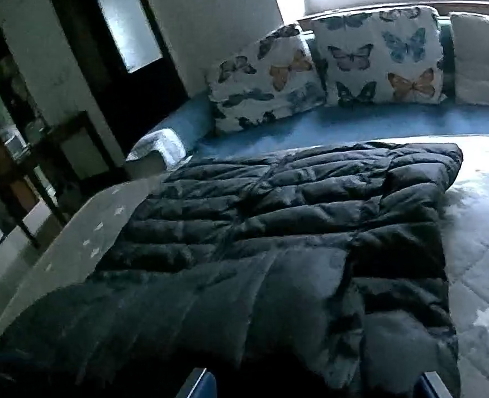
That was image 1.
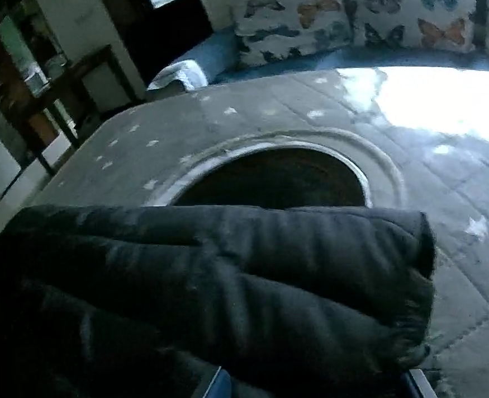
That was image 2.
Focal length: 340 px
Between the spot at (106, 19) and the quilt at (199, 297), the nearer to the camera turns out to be the quilt at (199, 297).
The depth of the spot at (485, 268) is 0.21 m.
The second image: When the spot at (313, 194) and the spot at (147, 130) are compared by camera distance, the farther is the spot at (147, 130).
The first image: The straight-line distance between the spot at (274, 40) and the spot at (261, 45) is 0.08 m.
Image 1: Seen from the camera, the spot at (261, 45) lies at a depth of 1.93 m.
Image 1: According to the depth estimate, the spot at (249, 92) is 2.01 m from the camera.
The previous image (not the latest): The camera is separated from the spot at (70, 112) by 2.82 m.
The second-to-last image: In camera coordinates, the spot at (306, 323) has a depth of 0.15 m.
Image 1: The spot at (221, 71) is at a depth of 2.09 m.
